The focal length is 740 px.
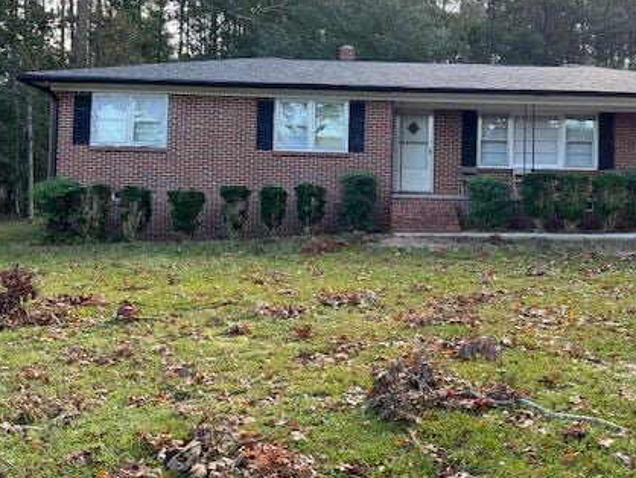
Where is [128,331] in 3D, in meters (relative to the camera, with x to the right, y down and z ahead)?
(-1.67, 0.81, 6.77)

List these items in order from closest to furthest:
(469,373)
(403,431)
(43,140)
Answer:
(403,431) → (469,373) → (43,140)

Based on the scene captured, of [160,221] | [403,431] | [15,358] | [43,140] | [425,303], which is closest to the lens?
[403,431]

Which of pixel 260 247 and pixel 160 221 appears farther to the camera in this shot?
pixel 160 221

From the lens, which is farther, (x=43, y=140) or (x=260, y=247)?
(x=43, y=140)

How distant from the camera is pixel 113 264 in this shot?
36.9 ft

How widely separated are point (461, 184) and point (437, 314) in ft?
30.7

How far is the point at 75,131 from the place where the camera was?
50.8 feet

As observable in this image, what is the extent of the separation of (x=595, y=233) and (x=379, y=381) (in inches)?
415

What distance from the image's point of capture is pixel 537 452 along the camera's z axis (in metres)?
3.83

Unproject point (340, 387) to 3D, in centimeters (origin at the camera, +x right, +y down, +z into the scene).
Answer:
(15, 96, 489)

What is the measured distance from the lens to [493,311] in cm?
727

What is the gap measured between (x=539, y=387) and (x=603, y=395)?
1.28 feet

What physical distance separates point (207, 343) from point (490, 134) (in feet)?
37.6

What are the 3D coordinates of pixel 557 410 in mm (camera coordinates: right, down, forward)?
(1415, 1009, 4333)

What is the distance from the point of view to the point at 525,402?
4.41 metres

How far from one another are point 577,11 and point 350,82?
27.8 metres

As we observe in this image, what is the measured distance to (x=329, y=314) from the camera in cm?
732

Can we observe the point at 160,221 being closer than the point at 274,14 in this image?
Yes

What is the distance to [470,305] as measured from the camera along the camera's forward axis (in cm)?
760

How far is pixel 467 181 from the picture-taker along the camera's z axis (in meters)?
14.6

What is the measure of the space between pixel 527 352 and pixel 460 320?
1.26m

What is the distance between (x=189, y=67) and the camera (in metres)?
16.6
